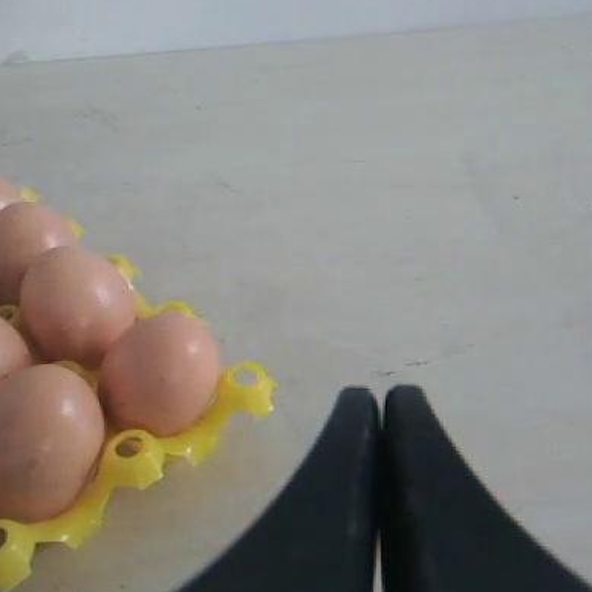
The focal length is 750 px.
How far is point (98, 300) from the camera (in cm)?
27.5
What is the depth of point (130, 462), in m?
0.240
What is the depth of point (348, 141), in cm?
50.0
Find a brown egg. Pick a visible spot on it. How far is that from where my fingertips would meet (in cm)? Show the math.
Where the fingertips would meet: at (384, 439), depth ≈ 12.0 cm
Brown egg: at (39, 427), depth ≈ 22.7 cm
Ahead = object depth − fingertip depth = 22.7 − 12.0 = 10.7 cm
Right of the fingertips ≈ -10.3 cm
Down from the fingertips ≈ 2.4 cm
Distance = √(ahead² + right² + down²) = √(10.7² + (-10.3)² + 2.4²) = 15.0 cm
